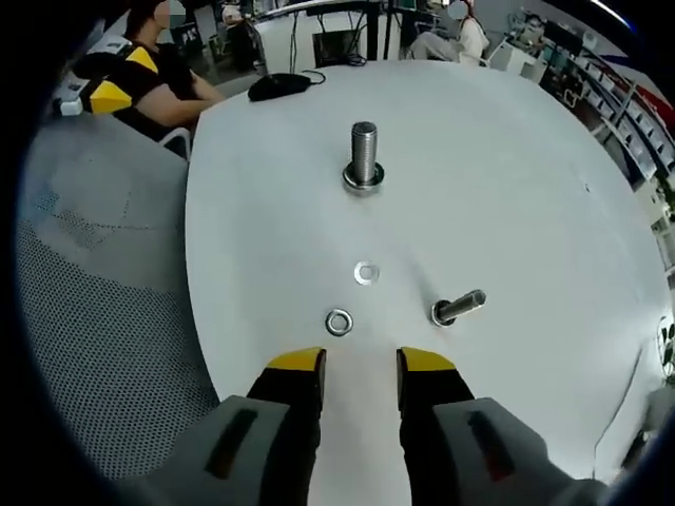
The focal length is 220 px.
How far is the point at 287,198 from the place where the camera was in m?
0.201

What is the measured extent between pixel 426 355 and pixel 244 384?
13.5 cm

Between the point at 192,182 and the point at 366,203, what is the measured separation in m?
0.223

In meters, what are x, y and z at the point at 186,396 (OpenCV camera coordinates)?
(-0.146, 0.130, 0.125)

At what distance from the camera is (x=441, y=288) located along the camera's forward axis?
161 mm

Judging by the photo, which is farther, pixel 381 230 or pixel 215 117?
pixel 215 117

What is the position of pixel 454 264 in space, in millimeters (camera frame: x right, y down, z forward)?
(86, 10, 168)

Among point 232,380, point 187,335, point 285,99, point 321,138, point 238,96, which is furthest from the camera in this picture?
point 238,96

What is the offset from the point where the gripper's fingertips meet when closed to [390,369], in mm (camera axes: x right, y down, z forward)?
(18, 27, 11)

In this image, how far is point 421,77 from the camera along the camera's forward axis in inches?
12.91

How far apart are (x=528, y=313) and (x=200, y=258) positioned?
0.309 metres

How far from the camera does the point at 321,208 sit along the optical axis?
195 mm

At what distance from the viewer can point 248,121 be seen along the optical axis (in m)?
0.270

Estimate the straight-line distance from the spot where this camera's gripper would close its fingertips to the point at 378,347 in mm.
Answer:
24

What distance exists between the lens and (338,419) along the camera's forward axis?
0.408ft

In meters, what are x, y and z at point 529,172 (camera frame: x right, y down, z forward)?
(0.248, -0.109, 0.215)

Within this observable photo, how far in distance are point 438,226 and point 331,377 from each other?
0.492 feet

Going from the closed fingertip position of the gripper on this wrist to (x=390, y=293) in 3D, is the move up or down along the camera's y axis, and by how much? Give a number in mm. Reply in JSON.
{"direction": "up", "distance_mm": 24}

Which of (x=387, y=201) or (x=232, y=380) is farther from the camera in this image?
(x=387, y=201)

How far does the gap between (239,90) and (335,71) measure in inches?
25.28

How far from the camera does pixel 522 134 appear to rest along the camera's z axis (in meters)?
0.255

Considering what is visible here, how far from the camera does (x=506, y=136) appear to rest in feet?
0.811

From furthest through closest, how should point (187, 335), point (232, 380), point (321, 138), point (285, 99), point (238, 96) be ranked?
point (238, 96) > point (285, 99) > point (321, 138) > point (187, 335) > point (232, 380)

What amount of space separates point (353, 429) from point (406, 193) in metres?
0.203

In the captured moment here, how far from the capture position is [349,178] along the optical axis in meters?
0.187

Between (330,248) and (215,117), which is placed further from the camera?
(215,117)

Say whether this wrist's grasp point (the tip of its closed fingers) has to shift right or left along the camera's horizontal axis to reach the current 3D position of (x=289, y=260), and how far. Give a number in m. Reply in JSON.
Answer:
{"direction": "left", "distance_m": 0.059}
